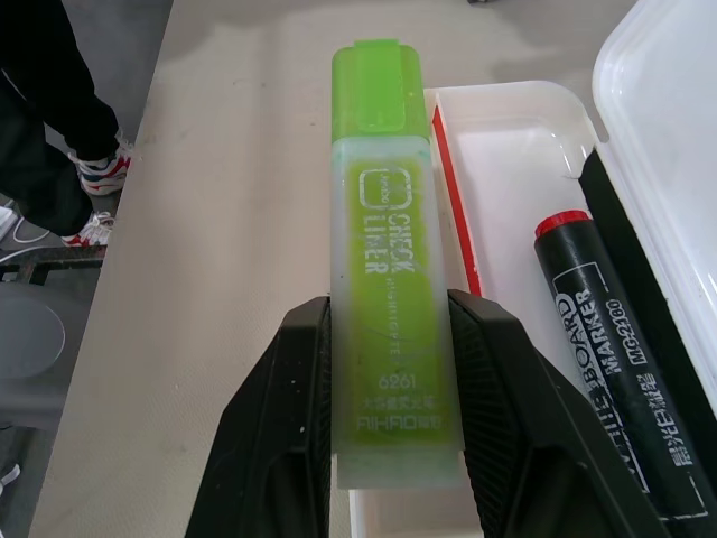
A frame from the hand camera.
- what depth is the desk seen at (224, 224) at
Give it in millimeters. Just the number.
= 167
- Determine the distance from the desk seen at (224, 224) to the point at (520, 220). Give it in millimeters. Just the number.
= 106
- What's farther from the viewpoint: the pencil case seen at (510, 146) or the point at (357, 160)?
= pencil case seen at (510, 146)
